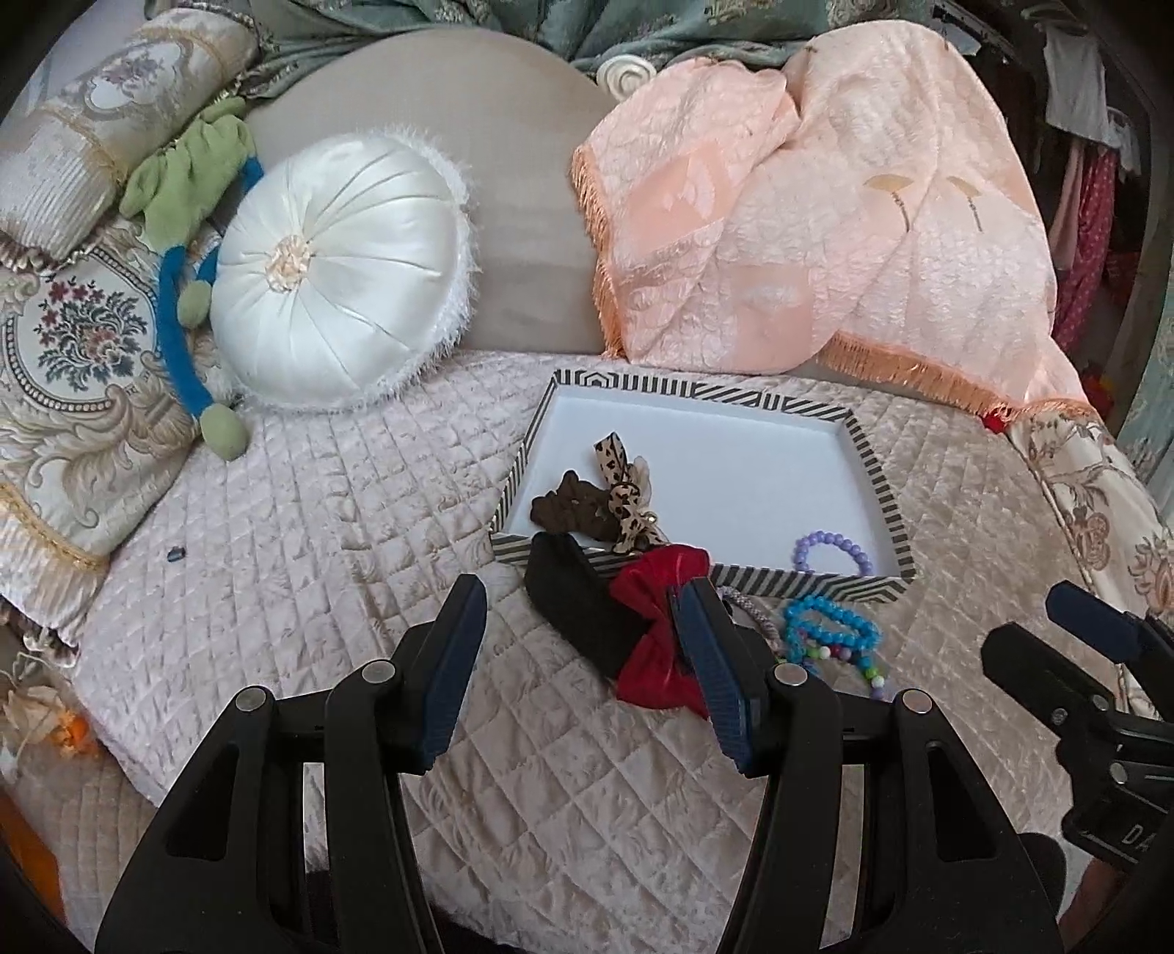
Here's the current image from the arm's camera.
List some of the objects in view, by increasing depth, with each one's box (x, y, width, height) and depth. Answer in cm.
blue bead bracelet: [781, 596, 105, 103]; 27.4 cm
blue bead bracelet: [793, 531, 81, 45]; 32.1 cm
brown scrunchie: [530, 470, 90, 73]; 34.7 cm
round white pillow: [211, 133, 262, 277]; 41.2 cm

